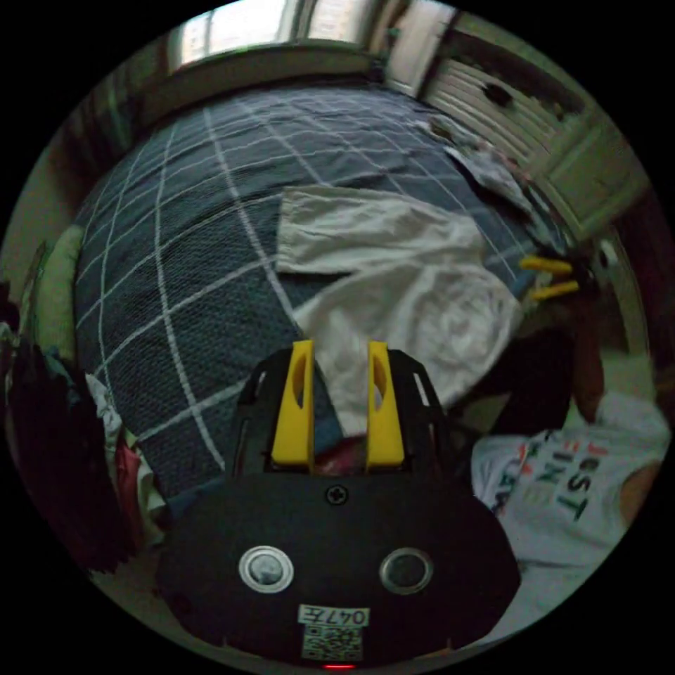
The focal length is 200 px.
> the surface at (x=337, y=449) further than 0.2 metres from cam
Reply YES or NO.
YES
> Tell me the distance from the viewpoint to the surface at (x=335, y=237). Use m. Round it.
0.35
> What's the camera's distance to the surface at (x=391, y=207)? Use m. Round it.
0.40
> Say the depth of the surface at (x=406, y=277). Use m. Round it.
0.32
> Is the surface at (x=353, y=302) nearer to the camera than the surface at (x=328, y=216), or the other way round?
surface at (x=353, y=302)
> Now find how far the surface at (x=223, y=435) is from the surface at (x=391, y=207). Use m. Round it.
0.56
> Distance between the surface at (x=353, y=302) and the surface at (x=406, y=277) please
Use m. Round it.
0.11
